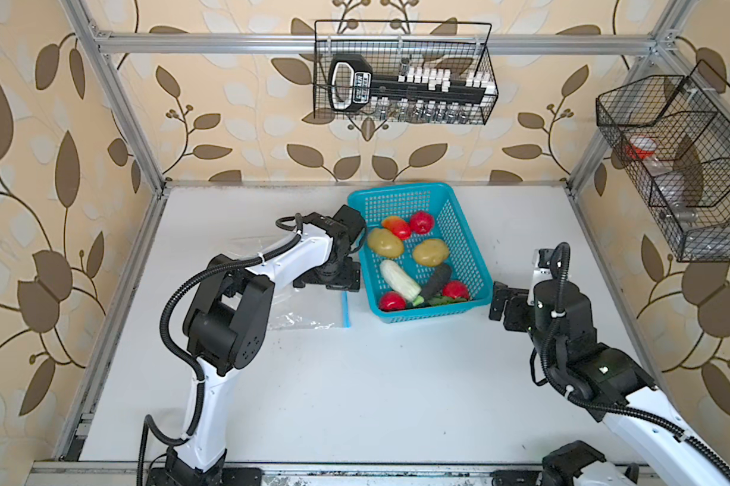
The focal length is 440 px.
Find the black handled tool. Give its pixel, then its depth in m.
(353, 83), 0.847 m
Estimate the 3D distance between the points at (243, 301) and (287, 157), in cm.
66.8
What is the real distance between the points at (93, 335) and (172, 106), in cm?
56.5
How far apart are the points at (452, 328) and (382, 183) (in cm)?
48.6
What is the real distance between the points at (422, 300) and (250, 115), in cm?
61.1
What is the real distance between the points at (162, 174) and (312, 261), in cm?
76.6
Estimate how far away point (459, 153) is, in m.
1.183
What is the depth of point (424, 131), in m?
1.132
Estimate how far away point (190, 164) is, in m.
1.214
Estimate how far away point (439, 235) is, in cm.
109.5
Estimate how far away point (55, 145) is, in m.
0.844
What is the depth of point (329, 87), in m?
0.853
